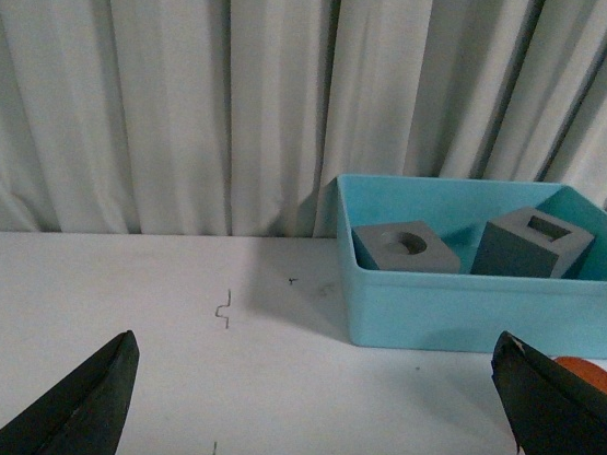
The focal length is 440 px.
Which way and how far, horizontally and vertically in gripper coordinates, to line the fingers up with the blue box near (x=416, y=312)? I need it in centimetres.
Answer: 13.5 right, 19.6 down
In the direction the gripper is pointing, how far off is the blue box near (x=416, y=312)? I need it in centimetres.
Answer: 25.3
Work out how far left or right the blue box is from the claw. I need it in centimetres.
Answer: 13.5 right
